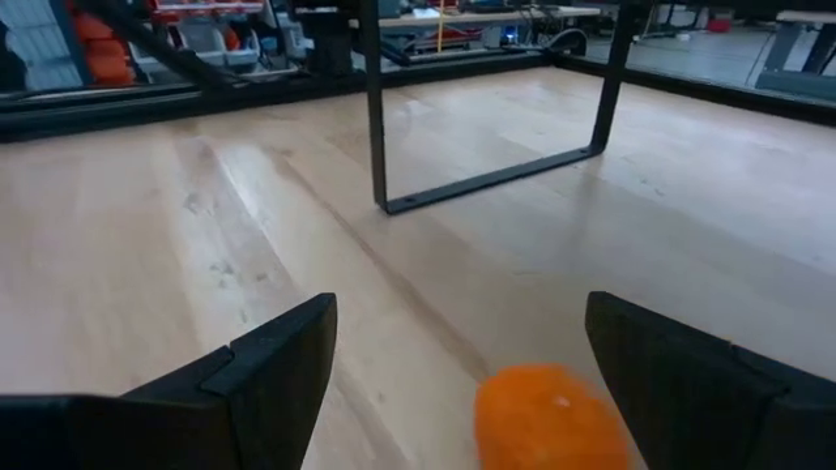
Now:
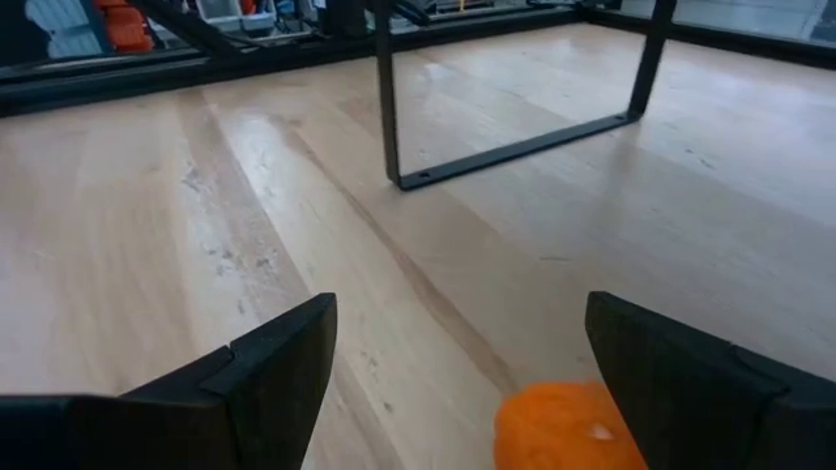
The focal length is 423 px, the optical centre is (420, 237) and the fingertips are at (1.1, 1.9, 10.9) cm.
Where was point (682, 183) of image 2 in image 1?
[638, 209]
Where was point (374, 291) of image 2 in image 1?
[366, 302]
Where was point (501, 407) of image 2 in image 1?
[479, 392]
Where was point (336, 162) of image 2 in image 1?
[326, 189]
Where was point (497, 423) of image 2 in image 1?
[475, 405]
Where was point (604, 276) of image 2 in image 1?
[571, 287]
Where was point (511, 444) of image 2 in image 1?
[489, 417]
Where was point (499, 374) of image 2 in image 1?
[479, 371]
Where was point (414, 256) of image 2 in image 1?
[402, 271]
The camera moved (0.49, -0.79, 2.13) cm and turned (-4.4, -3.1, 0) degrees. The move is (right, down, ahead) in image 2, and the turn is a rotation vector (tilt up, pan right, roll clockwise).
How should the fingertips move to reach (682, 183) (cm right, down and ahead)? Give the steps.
Same point in image 1: (638, 209)
Lens distortion: small, but the parallax is too slight for a reliable depth
Depth ≈ 24.6 cm
Right of the camera ≈ 15.4 cm
Down from the camera ≈ -3.2 cm
Offset = (right, down, depth) − fingertips = (15.4, -3.2, 24.6) − (1.1, 1.9, 10.9) = (14.3, -5.1, 13.7) cm
Between the fingers? no
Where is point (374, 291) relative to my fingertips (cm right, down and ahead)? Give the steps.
Same point in image 1: (366, 302)
Lens distortion: small
Without the rotation = (366, 302) rotated by (4.4, 3.1, 0) degrees = (390, 269)
Parallax in y = 269 − 291 = -22 px
Pixels from centre = 269 − 237 = 32 px
Depth = (focal length × move down − pixels from centre × move ahead) / parallax = (423 × (-0.79) − 32 × 2.13) / (-22) = (-334.17 − 68.16) / (-22) = -402.33 / (-22) = 18.3 cm
Right of the camera = (x − centre x) × depth / focal length = (374 − 420) × 18.3 / 423 = -2.0 cm
Down from the camera = (y − centre y) × depth / focal length = (291 − 237) × 18.3 / 423 = 2.3 cm
Offset = (right, down, depth) − fingertips = (-2.0, 2.3, 18.3) − (1.1, 1.9, 10.9) = (-3.1, 0.4, 7.4) cm
Between the fingers? no
